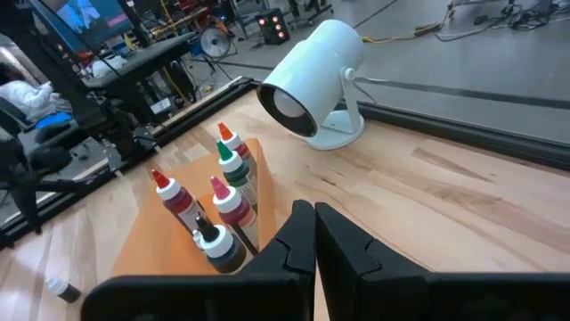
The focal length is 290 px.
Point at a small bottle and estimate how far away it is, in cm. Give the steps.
Pixel: (181, 203)
Edge pixels: (166, 207), (185, 189)
Size in the image = √((185 - 166)² + (207 - 189)²) = 26 px
Actual size ≈ 3.3 cm
Depth = focal length × actual size / size in the image = 290 × 3.3 / 26 = 36.8 cm
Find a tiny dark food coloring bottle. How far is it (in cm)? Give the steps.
Pixel: (60, 288)
Edge pixels: (46, 279), (77, 299)
Size in the image = √((77 - 46)² + (299 - 279)²) = 37 px
Actual size ≈ 4.9 cm
Depth = focal length × actual size / size in the image = 290 × 4.9 / 37 = 38.4 cm
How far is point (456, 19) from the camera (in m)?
2.96
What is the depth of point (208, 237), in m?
0.25
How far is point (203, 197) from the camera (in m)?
0.50
